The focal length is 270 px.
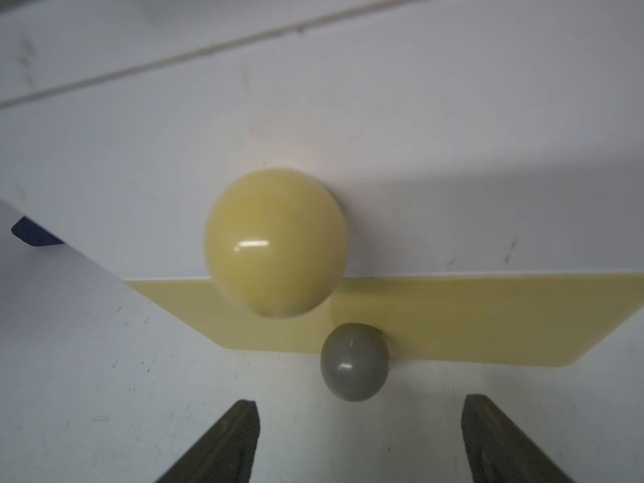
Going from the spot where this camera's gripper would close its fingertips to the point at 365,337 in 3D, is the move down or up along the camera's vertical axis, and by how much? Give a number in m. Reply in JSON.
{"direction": "up", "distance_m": 0.020}

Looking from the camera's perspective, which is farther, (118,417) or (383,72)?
(118,417)

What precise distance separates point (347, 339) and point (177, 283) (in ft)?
0.229

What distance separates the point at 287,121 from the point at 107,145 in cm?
4.5

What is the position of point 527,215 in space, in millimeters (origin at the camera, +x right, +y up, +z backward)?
(47, 6, -59)

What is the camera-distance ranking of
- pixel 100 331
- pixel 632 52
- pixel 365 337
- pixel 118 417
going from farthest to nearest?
1. pixel 100 331
2. pixel 118 417
3. pixel 365 337
4. pixel 632 52

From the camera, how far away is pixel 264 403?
142 millimetres

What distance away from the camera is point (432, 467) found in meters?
0.106

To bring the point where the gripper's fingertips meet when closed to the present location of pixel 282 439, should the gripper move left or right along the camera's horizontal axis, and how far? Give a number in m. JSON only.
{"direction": "left", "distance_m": 0.031}

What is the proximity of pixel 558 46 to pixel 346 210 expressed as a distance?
0.045 m

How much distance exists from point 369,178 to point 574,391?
0.439ft

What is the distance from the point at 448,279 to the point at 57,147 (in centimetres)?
10.7

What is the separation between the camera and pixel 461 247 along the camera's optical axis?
0.069 meters

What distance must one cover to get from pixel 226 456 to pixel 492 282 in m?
0.088

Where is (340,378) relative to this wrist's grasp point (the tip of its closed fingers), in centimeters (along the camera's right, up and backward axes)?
(-0.5, 0.6, -0.9)

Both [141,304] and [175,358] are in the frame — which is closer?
[175,358]

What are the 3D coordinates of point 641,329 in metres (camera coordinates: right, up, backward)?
(0.152, -0.039, -0.114)

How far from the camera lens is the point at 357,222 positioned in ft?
0.226

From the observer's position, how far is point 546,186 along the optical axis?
0.053m

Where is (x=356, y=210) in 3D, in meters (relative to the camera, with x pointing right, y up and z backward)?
(0.009, 0.007, -0.066)

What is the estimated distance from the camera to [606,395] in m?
0.104

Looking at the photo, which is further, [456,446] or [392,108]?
[456,446]

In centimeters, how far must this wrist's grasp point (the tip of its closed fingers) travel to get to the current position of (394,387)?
4.5

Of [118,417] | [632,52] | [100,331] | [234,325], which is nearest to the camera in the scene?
[632,52]

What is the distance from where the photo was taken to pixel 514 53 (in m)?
0.042

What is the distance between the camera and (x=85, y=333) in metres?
0.214

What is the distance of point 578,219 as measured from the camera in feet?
0.187
